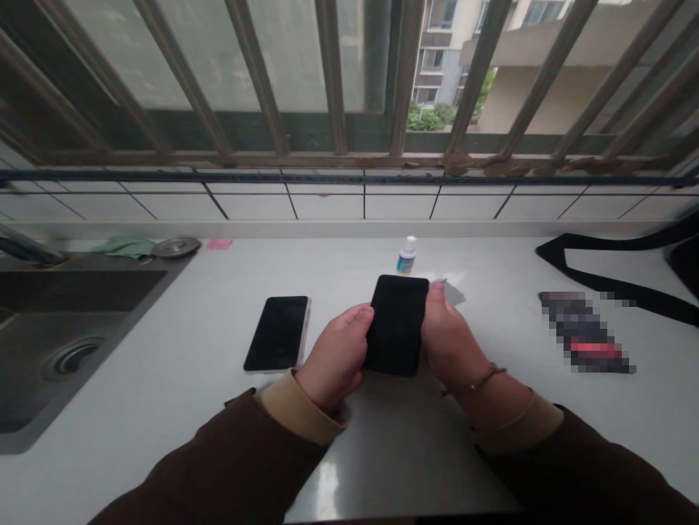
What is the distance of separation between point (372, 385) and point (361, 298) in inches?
6.80

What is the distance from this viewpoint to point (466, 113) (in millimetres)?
349

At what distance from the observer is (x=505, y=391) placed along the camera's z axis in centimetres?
20.6

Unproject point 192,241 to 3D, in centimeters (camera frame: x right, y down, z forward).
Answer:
(-33.8, -6.1, 55.0)

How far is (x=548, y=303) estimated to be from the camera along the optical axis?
0.372 m

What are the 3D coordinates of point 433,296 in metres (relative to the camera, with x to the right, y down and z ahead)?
(0.106, 0.056, 0.281)

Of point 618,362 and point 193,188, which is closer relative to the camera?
point 618,362

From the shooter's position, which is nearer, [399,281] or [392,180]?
[399,281]

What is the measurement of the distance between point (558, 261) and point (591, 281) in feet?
0.256

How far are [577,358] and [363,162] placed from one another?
52.8 cm

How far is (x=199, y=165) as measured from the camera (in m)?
0.443

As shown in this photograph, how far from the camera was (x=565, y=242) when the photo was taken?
1.583 feet

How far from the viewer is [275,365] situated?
0.312m

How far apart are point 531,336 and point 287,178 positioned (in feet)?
1.789

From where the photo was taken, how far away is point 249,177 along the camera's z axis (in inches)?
17.75

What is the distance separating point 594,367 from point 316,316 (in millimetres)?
411

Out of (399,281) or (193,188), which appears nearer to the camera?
(399,281)

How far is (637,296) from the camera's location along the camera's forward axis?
14.71 inches

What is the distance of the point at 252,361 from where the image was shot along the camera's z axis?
32.0 centimetres

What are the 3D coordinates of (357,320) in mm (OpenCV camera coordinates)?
(11, 96, 290)

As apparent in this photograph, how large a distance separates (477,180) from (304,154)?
32.7cm
